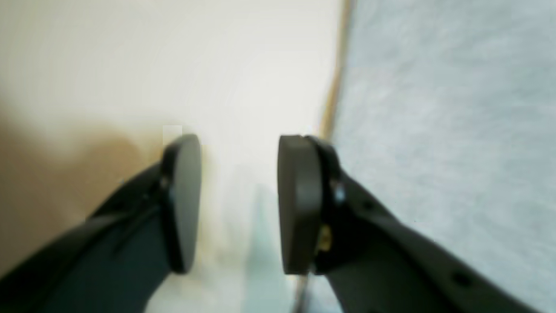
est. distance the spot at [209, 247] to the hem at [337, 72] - 4.7 inches
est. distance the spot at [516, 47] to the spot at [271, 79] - 4.5 inches
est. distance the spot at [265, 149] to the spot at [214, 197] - 1.6 inches
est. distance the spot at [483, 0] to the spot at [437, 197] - 3.7 inches
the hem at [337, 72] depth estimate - 6.9 inches
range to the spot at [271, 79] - 7.2 inches
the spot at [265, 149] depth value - 7.1 inches
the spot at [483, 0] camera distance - 6.6 inches
